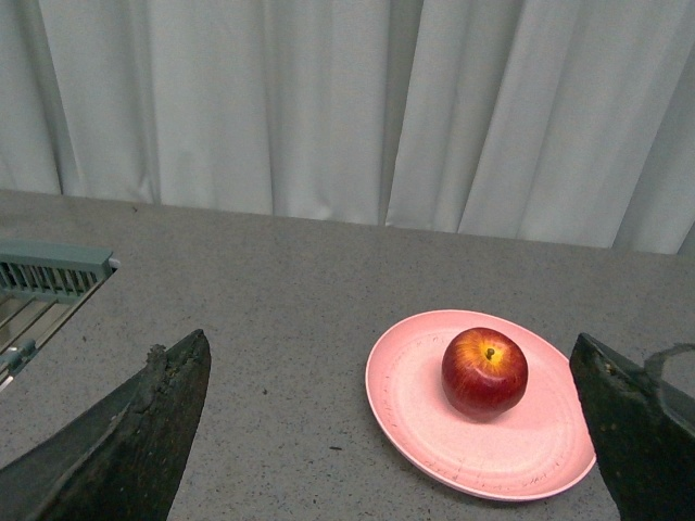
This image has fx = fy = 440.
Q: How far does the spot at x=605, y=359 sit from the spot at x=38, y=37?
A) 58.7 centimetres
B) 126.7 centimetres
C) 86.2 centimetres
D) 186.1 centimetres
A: C
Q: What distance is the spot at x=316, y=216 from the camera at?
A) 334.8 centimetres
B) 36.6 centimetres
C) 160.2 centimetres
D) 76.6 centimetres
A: D
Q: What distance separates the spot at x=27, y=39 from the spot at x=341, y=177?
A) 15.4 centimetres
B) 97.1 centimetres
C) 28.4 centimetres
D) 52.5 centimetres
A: D
